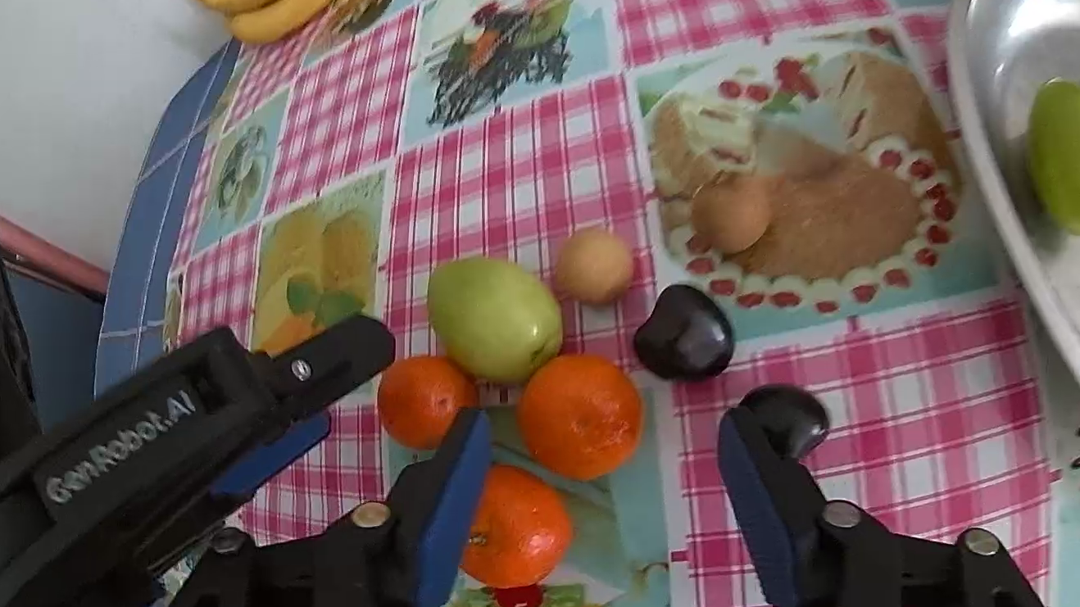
### After a left-right flip of the image, is the green fruit located at (495,315) to the left or right of the dark cherry located at (686,338)?
Right.

### If the robot grabbed the dark cherry located at (686,338) when it meant to grab the green fruit located at (495,315), did it err to the right or left?
Right.

